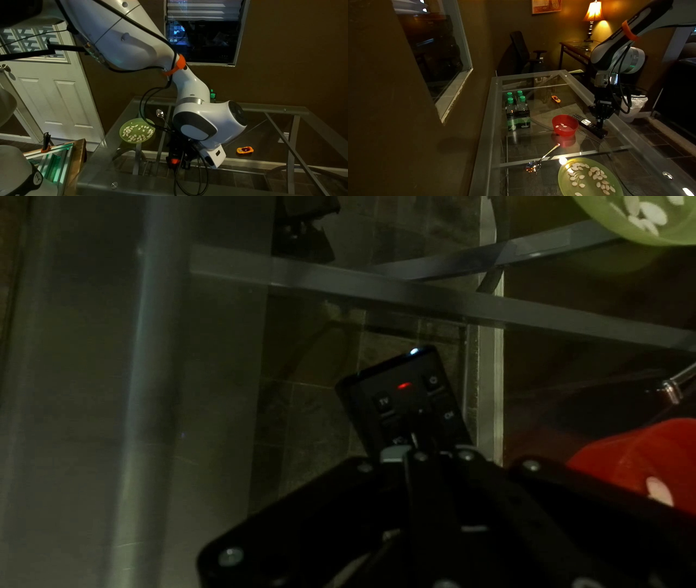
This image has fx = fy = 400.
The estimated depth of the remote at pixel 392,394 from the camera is 17.4cm.
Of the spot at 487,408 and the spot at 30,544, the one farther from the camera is the spot at 487,408.
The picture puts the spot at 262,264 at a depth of 20.8cm.
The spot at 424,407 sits 17.7cm from the camera.
